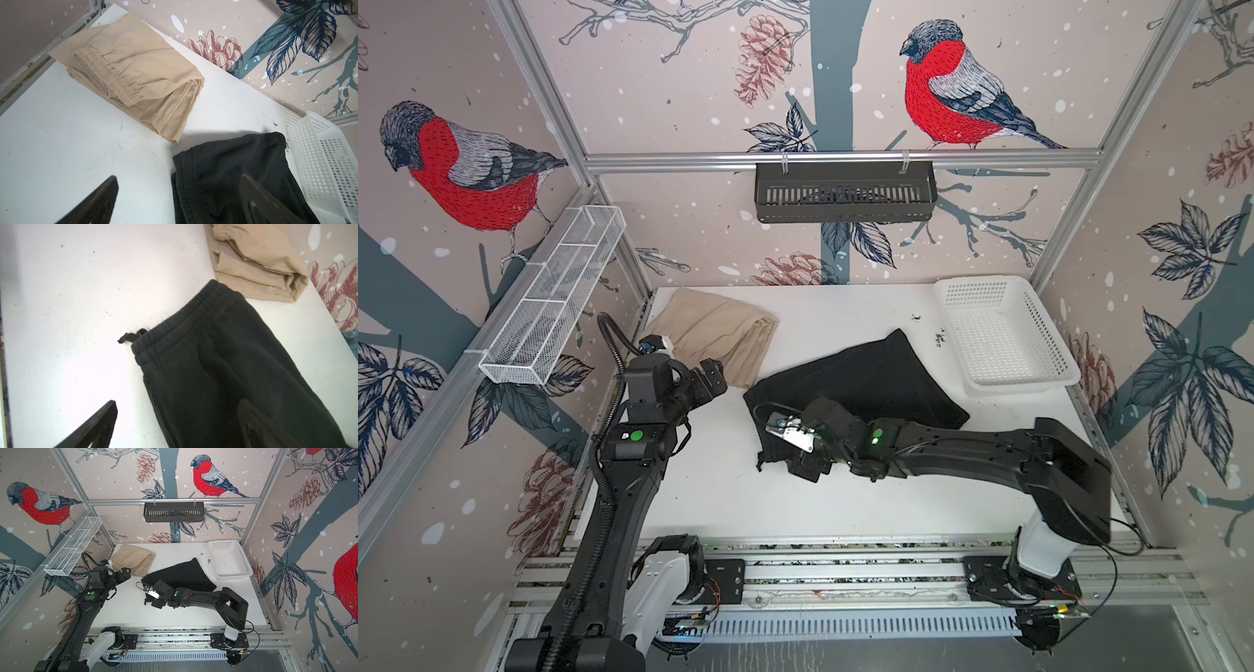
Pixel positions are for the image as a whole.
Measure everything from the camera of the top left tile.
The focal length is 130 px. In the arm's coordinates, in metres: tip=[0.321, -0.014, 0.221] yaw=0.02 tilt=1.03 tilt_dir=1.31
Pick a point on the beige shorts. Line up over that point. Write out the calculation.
Beige shorts: at (135, 68)
Going straight down, the gripper lands at: (134, 183)
Error right in the picture ~ -0.041 m
Error up in the picture ~ 0.237 m
Picture right, in the arm's axes = (cos(yaw), sin(yaw)) = (cos(0.02), sin(0.02)) = (1.000, 0.020)
Picture up, in the arm's axes = (-sin(yaw), cos(yaw)) = (-0.020, 1.000)
Move = error right * picture right + error up * picture up = -0.041 * (1.000, 0.020) + 0.237 * (-0.020, 1.000) = (-0.046, 0.236) m
Target = tip + move = (0.321, -0.014) + (-0.046, 0.236) = (0.275, 0.222) m
Distance to move = sqrt((-0.046)**2 + 0.236**2) = 0.240 m
Lined up to begin with (within 0.02 m)? 0.240 >= 0.02, so no
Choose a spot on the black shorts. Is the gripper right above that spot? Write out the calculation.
Black shorts: at (232, 159)
Going straight down, the gripper lands at: (134, 183)
Error right in the picture ~ 0.225 m
Error up in the picture ~ 0.048 m
Picture right, in the arm's axes = (cos(yaw), sin(yaw)) = (cos(0.02), sin(0.02)) = (1.000, 0.020)
Picture up, in the arm's axes = (-sin(yaw), cos(yaw)) = (-0.020, 1.000)
Move = error right * picture right + error up * picture up = 0.225 * (1.000, 0.020) + 0.048 * (-0.020, 1.000) = (0.224, 0.053) m
Target = tip + move = (0.321, -0.014) + (0.224, 0.053) = (0.545, 0.039) m
Distance to move = sqrt(0.224**2 + 0.053**2) = 0.230 m
Lined up (within 0.02 m)? 0.230 >= 0.02, so no
